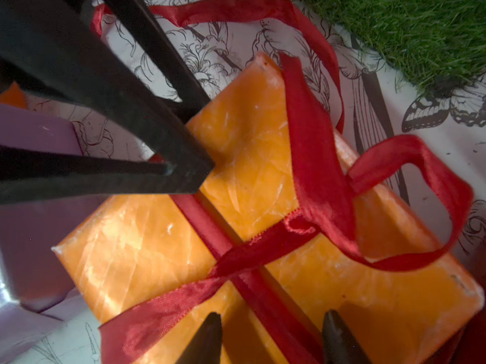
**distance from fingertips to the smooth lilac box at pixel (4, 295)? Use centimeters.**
13.2

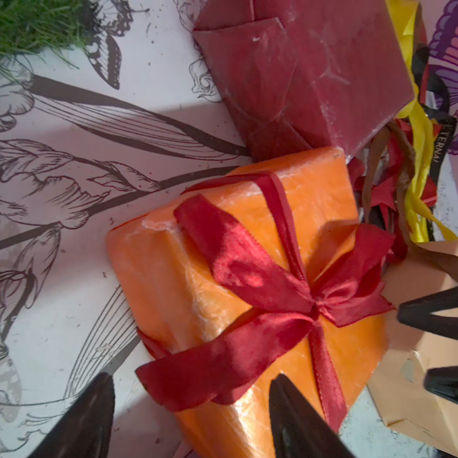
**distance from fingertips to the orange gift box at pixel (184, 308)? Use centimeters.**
2.7

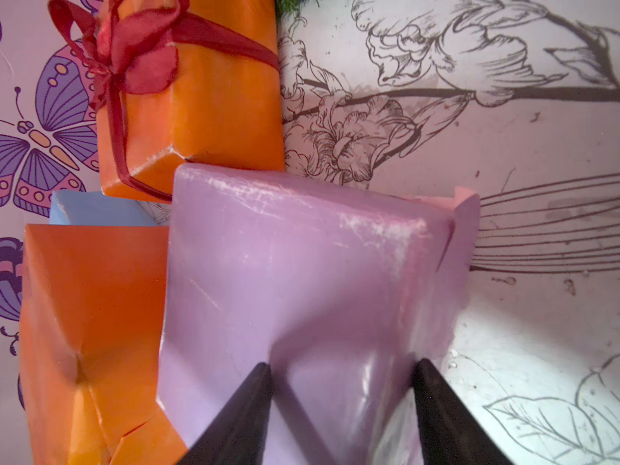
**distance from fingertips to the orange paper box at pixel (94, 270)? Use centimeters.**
20.5

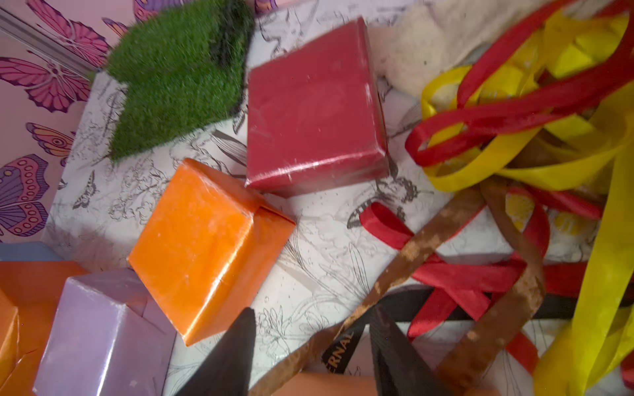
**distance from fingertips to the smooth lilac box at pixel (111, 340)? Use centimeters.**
28.0

